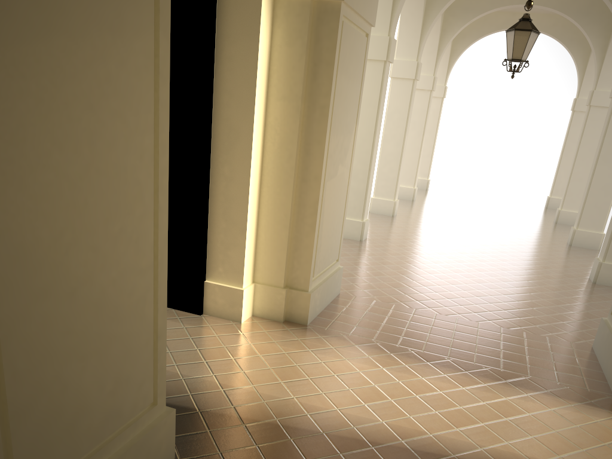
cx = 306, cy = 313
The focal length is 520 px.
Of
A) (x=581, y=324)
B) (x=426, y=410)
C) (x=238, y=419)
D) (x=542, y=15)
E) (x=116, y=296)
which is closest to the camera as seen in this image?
(x=116, y=296)

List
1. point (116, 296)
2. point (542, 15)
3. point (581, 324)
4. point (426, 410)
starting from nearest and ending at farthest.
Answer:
point (116, 296) → point (426, 410) → point (581, 324) → point (542, 15)

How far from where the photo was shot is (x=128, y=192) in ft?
9.21

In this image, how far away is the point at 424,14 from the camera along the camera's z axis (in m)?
13.1

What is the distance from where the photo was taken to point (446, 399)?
16.9 ft

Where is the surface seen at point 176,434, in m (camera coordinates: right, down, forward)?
(-1.03, 0.97, 4.15)

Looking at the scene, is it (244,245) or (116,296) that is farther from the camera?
(244,245)

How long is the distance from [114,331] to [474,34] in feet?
68.5

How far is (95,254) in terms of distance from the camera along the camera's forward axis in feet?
8.75

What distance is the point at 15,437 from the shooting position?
7.93ft

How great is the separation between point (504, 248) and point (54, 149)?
11541 millimetres

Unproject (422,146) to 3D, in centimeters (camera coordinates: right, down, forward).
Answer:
(397, -565, 1777)

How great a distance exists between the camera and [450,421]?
4.79 meters

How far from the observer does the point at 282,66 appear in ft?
18.5

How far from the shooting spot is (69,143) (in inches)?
92.4

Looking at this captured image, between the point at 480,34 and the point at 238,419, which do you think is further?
the point at 480,34

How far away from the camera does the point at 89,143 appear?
246cm

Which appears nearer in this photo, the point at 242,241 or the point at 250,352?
the point at 250,352

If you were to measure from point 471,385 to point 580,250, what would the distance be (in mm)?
9356

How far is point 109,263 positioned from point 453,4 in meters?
17.1

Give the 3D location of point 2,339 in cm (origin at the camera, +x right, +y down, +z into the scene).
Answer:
(-129, 11, 223)

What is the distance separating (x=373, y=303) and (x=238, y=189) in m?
2.75

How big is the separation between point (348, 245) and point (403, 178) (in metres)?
8.37
